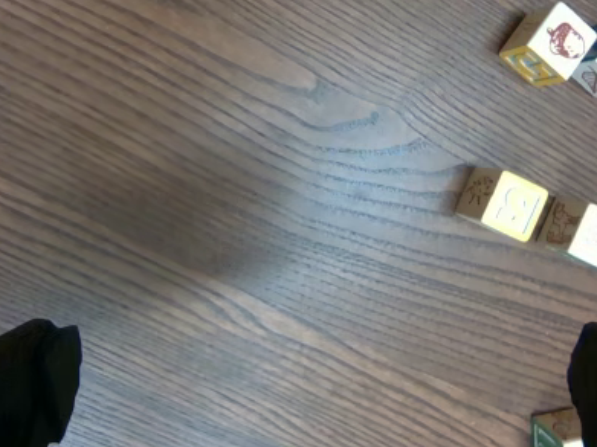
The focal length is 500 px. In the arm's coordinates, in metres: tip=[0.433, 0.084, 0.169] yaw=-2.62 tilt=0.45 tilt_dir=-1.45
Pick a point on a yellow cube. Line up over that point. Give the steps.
Yellow cube: at (503, 202)
Going straight down, the gripper lands at: (244, 222)
Gap right in the picture ≈ 0.134 m
Gap up in the picture ≈ 0.012 m
Picture right, in the arm's axes = (cos(yaw), sin(yaw)) = (cos(-2.62), sin(-2.62)) = (-0.867, -0.498)
Picture up, in the arm's axes = (-sin(yaw), cos(yaw)) = (0.498, -0.867)
Move = gap right × picture right + gap up × picture up = 0.134 × (-0.867, -0.498) + 0.012 × (0.498, -0.867) = (-0.110, -0.077) m
Goal = tip + move = (0.433, 0.084) + (-0.110, -0.077) = (0.323, 0.007) m
Length of the move = √((-0.110)² + (-0.077)²) = 0.134 m
Lined up before the move (within 0.02 m)? 0.134 ≥ 0.02, so no
